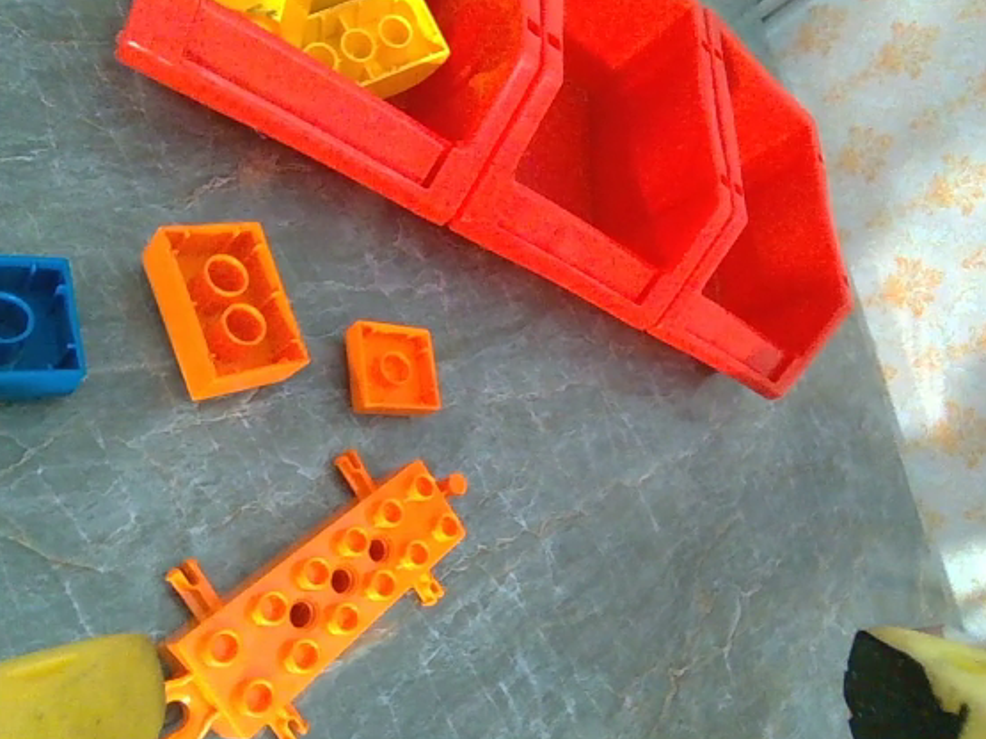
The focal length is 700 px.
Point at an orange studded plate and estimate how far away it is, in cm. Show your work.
Location: (313, 603)
Opposite edges: (182, 712), (425, 466)
Span in pixels = √((425 − 182)² + (712 − 466)²) = 346 px
Actual span ≈ 10.1 cm
Depth = focal length × actual span ÷ span in pixels = 700 × 10.1 ÷ 346 = 20.4 cm
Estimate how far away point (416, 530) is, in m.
0.230
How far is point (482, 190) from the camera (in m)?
0.263
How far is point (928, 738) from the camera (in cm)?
7.4
